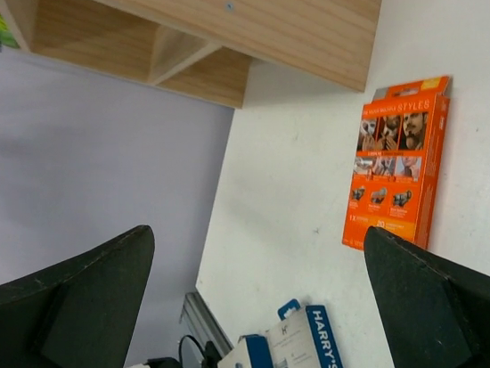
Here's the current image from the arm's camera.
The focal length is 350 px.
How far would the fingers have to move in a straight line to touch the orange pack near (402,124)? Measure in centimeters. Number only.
28.6

